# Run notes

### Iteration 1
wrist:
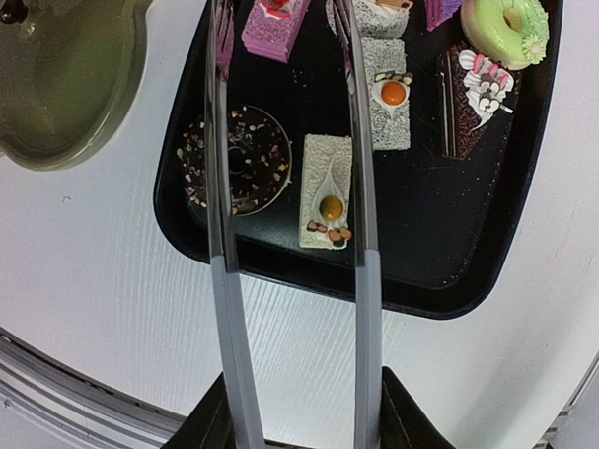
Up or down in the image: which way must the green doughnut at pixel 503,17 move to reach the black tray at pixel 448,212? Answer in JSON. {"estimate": "down"}
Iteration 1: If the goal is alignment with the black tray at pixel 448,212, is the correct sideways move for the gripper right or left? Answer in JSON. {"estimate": "right"}

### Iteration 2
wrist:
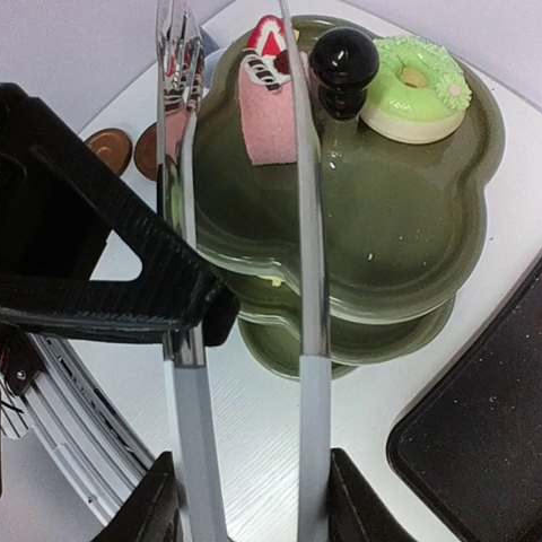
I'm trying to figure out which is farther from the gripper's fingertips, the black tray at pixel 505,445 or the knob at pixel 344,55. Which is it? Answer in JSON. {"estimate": "black tray"}
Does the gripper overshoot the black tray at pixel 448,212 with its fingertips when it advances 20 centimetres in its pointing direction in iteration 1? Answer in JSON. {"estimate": true}
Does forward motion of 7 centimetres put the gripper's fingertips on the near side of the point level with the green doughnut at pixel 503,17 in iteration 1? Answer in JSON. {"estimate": true}
